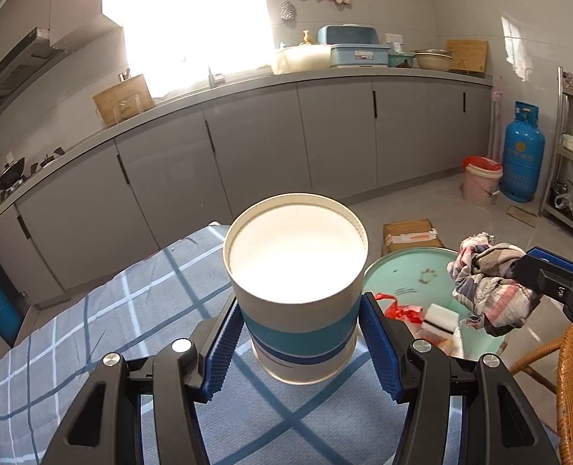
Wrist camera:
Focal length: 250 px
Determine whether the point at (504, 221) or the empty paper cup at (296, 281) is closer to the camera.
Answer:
the empty paper cup at (296, 281)
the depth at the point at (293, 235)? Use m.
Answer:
0.090 m
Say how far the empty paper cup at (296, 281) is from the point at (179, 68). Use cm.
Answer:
165.6 cm
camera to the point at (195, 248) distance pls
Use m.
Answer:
0.448 m
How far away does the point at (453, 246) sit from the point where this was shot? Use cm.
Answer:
99.0 cm
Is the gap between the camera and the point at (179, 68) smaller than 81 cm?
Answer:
no
